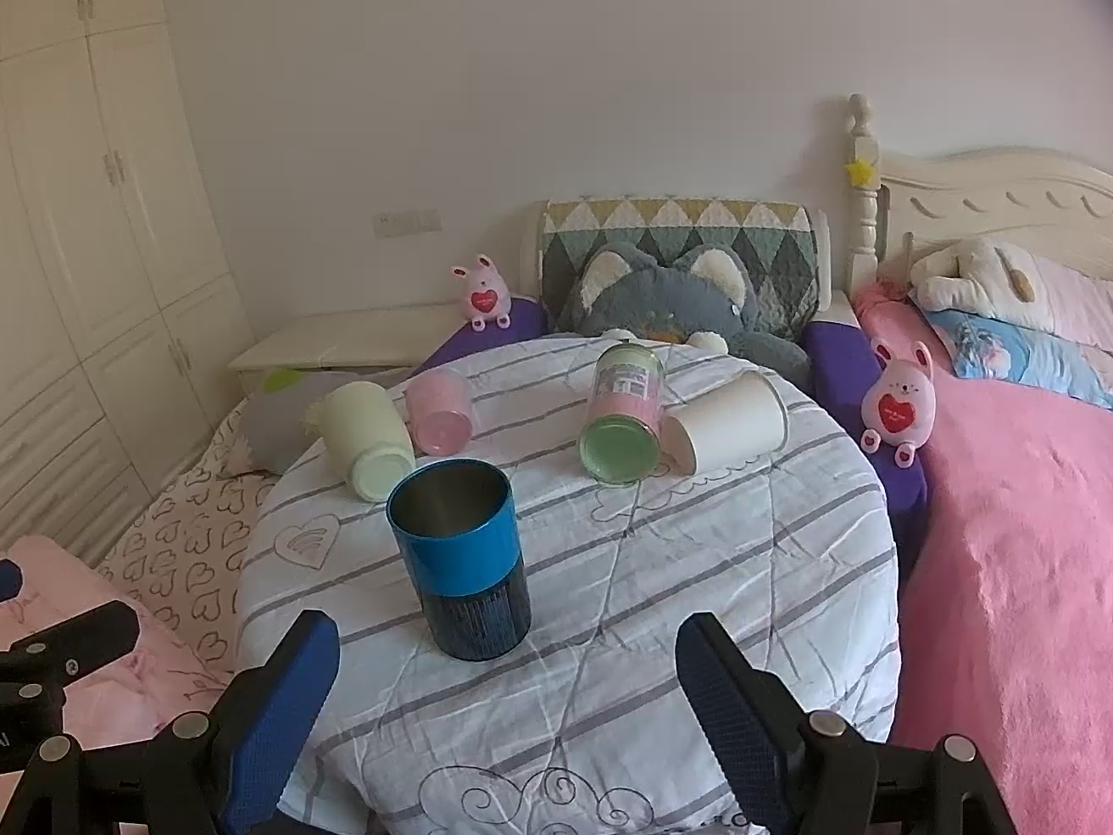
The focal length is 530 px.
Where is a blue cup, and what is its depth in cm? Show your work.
Pixel: (451, 512)
Opposite edges: (442, 461), (475, 660)
Span in the image = √((475 - 442)² + (660 - 461)²) = 202 px
True span ≈ 12.1 cm
Distance = focal length · true span / span in the image = 530 · 12.1 / 202 = 31.7 cm
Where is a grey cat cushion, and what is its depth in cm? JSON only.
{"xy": [705, 291], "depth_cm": 97.4}
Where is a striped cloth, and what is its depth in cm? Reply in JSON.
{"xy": [559, 761], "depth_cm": 24.9}
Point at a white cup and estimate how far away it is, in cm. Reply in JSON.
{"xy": [737, 420], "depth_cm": 38.4}
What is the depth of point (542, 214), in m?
1.205
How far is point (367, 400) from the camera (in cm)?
46.7
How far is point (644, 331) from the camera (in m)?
1.025
